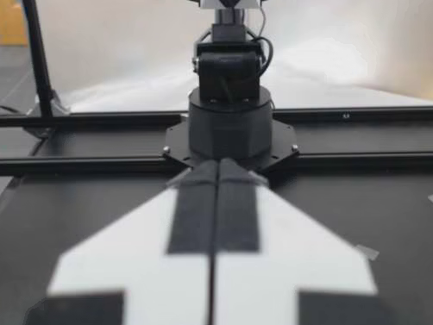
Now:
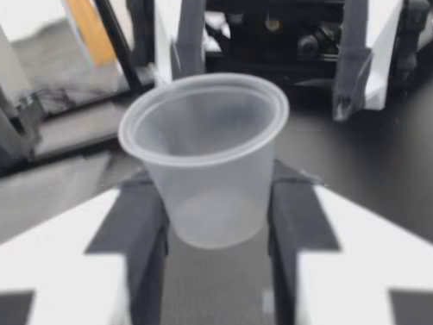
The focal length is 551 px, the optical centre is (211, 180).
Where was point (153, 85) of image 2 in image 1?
[63, 120]
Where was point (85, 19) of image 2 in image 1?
out of view
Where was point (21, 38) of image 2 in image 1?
out of view
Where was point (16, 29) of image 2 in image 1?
out of view
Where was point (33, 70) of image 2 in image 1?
out of view
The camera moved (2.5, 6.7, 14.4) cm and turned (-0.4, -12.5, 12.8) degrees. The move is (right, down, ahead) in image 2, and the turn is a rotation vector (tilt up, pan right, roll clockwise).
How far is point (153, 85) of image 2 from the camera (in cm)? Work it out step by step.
In image 1: (63, 120)
Lens distortion: small
Without the rotation = (63, 120) rotated by (0.4, 12.5, -12.8) degrees = (176, 138)
Shift in y = 138 - 85 = 53 px
Pixels from centre = 138 - 180 = -42 px
Depth = (focal length * move down - pixels from centre * move ahead) / shift = (551 * 6.7 - (-42) * 14.4) / 53 = (3691.7 - (-604.8)) / 53 = 4296.5 / 53 = 81.1 cm
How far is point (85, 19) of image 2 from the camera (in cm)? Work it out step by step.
In image 1: out of view, so can't triangulate
Depth ~ 309.3 cm
